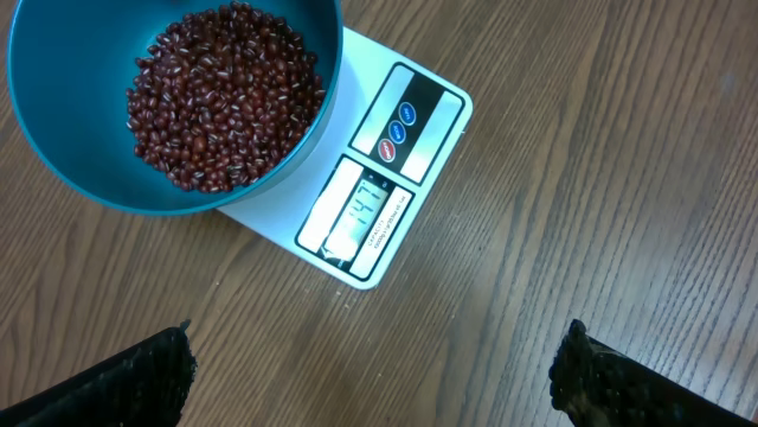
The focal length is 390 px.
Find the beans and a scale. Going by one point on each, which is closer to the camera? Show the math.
Beans: pixel (219, 95), depth ≈ 22.4 cm
Scale: pixel (357, 62), depth ≈ 26.1 cm
Depths: 22.4 < 26.1
Closer to the camera: beans
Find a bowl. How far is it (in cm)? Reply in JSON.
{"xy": [65, 154], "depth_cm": 18.8}
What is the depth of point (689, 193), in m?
0.259
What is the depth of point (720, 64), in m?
0.266
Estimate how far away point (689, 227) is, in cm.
25.6
